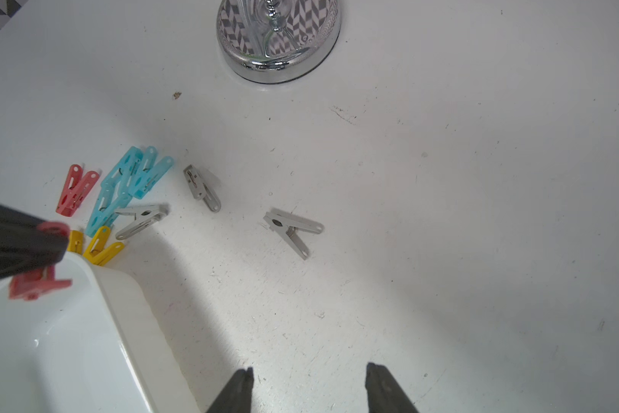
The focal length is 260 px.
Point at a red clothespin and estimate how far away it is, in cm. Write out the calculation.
Pixel: (77, 187)
Opposite edges: (67, 216), (83, 175)
Size in pixels = √((83 − 67)² + (216 − 175)²) = 44 px
Physical size ≈ 4.8 cm
Distance from the camera = focal length × physical size / size in pixels = 260 × 4.8 / 44 = 28.4 cm
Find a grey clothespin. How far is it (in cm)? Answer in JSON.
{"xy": [286, 225], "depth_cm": 25.4}
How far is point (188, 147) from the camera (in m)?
0.288
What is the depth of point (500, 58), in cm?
26.7
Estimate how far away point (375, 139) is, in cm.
26.4
